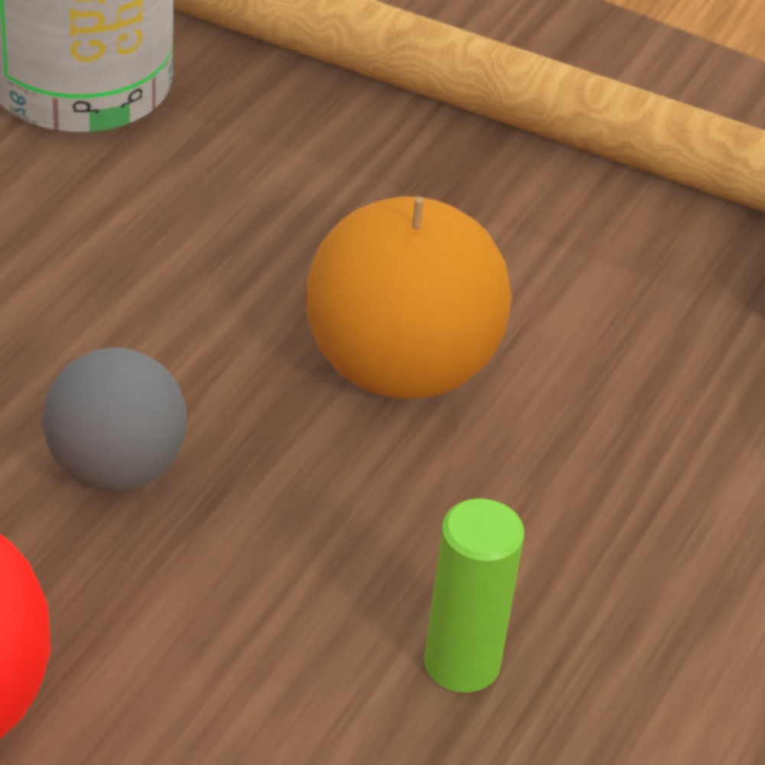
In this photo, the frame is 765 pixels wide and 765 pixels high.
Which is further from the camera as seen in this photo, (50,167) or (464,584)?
(50,167)

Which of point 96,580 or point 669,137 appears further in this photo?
point 669,137

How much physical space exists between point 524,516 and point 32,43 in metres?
0.222

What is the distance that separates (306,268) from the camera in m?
0.707

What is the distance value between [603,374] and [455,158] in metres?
0.107

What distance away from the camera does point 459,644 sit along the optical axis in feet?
1.903

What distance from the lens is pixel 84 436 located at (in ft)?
2.000

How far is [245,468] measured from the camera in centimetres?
64.6

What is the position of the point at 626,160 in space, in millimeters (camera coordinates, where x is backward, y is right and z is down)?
(-743, 80, -73)

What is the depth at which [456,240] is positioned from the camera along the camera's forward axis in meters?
0.640

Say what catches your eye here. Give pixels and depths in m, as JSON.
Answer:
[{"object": "cylinder", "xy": [473, 594], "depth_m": 0.565}]

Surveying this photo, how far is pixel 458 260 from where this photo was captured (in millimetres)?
637

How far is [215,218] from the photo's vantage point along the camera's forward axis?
0.721 meters

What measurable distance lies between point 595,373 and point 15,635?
218 millimetres

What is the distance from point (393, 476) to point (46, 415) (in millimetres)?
101

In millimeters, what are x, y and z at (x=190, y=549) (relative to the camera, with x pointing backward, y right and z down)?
(-623, -53, 46)

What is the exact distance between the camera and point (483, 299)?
0.639 m

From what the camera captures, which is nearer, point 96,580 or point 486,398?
point 96,580
